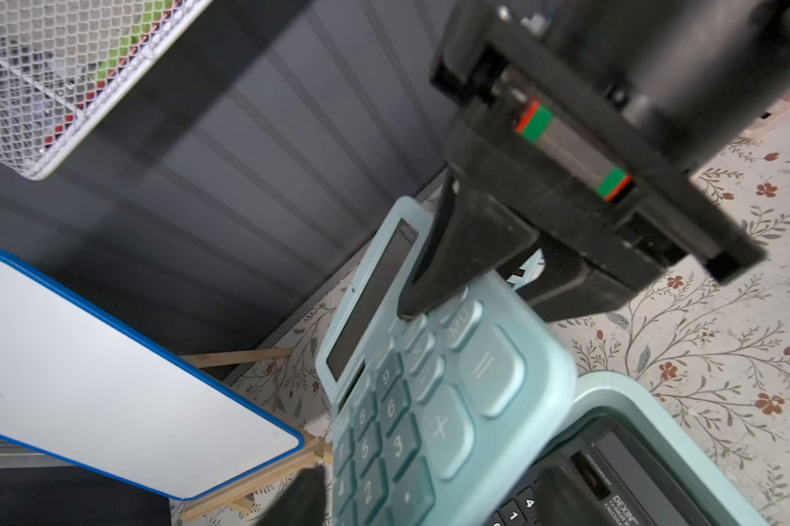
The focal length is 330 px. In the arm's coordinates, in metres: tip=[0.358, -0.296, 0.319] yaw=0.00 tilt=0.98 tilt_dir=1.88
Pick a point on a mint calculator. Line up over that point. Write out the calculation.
Mint calculator: pixel (442, 410)
Spot straight below the gripper: (427, 484)
Error right in the image ≈ 0.008 m
Error up in the image ≈ 0.017 m
Image right, in the arm's axes = (cos(yaw), sin(yaw)) = (cos(0.00), sin(0.00)) = (1.000, 0.000)
Image up, in the arm's axes = (-sin(yaw), cos(yaw)) = (0.000, 1.000)
Move = error right × image right + error up × image up = 0.008 × (1.000, 0.000) + 0.017 × (0.000, 1.000) = (0.008, 0.017) m
Goal = tip + move = (0.358, -0.296) + (0.008, 0.017) = (0.366, -0.279) m
Distance to move = √(0.008² + 0.017²) = 0.019 m
Lined up before moving (within 0.02 m)? 0.019 < 0.02, so yes
